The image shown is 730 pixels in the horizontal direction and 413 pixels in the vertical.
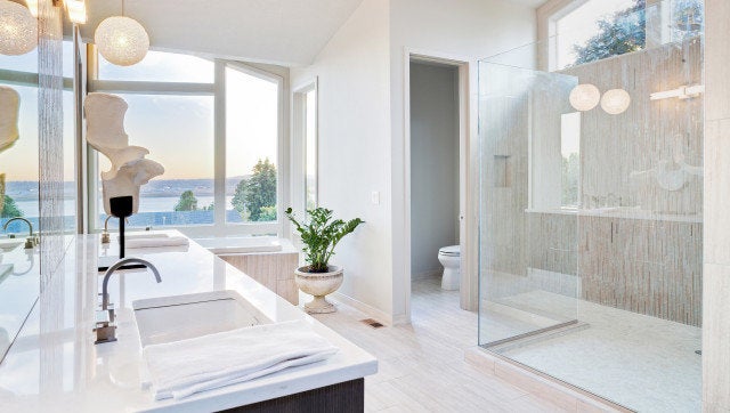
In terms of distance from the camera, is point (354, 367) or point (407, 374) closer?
point (354, 367)

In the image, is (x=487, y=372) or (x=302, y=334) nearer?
(x=302, y=334)

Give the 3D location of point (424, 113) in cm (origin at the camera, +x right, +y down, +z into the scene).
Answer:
(73, -113, 570)

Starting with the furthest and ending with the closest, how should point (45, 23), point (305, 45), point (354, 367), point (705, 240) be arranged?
point (305, 45) > point (705, 240) > point (45, 23) > point (354, 367)

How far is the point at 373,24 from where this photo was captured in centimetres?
395

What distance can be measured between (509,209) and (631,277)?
0.99 meters

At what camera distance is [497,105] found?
3389 mm

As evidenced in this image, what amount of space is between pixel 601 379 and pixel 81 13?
3.36 metres

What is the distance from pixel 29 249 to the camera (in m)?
1.12

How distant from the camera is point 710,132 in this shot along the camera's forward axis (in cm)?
194

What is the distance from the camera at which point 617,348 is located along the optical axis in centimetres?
257

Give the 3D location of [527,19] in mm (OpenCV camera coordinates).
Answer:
(1552, -1781, 4484)

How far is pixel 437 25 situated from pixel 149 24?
8.15 feet

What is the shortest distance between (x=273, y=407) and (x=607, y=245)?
7.82 feet

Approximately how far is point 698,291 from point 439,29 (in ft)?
9.19

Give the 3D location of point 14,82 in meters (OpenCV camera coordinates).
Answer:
(-0.70, -0.25, 0.94)

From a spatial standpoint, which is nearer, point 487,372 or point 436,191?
point 487,372

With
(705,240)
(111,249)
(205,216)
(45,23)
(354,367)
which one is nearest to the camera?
(354,367)

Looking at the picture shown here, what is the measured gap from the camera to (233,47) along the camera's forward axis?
4535 millimetres

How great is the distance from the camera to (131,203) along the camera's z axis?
2318 mm

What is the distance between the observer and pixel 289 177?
601cm

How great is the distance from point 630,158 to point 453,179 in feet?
11.6

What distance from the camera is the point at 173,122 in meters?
5.56
